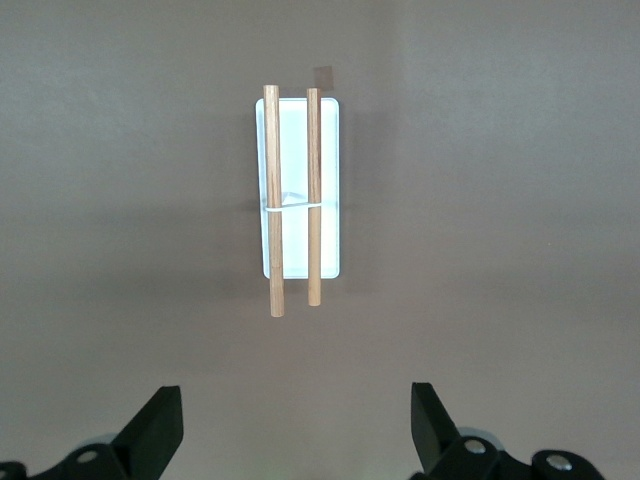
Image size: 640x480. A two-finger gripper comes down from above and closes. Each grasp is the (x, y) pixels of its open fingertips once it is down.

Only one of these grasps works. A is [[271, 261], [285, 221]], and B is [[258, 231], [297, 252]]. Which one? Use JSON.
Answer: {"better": "B", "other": "too_narrow"}

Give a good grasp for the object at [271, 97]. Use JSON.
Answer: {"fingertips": [[258, 207], [295, 207]]}

